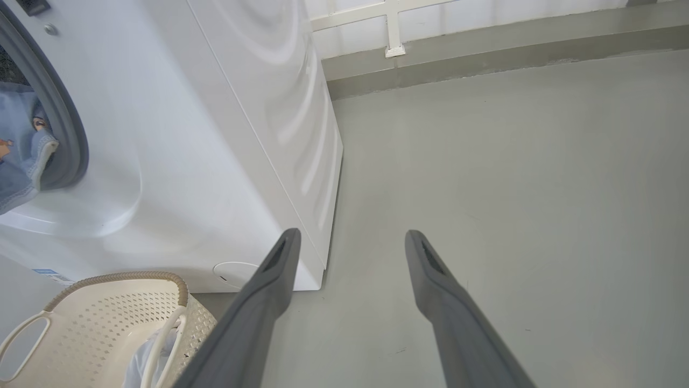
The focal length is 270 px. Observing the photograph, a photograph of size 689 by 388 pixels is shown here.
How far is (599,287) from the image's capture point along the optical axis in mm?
359

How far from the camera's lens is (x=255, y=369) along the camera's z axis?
0.062 metres

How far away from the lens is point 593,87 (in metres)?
0.673

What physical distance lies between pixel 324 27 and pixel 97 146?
0.781 m

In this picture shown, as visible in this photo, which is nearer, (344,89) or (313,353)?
(313,353)

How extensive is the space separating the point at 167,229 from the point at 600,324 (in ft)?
1.876

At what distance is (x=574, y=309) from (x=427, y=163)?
37.4 centimetres

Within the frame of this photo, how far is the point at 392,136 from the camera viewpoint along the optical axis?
2.390 ft

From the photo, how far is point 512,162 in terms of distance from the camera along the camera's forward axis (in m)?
0.561

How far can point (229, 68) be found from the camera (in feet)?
0.795

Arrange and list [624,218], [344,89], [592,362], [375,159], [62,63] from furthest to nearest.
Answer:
[344,89]
[375,159]
[624,218]
[592,362]
[62,63]

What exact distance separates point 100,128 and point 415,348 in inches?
17.70

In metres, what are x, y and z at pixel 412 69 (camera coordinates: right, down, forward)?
(0.221, -0.394, 0.851)

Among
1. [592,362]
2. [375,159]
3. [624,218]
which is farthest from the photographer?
[375,159]

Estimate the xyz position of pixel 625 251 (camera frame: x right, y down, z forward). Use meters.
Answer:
(0.427, 0.089, 0.383)

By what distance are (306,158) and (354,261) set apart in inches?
8.01

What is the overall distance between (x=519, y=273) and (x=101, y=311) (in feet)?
2.308

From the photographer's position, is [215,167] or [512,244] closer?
[215,167]

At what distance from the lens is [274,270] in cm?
8.0

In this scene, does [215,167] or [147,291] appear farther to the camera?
[147,291]

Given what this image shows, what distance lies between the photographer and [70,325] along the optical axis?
16.47 inches

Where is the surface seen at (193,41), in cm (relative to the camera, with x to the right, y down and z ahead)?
(-11.4, -11.5, 20.1)

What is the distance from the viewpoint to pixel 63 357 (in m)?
0.401
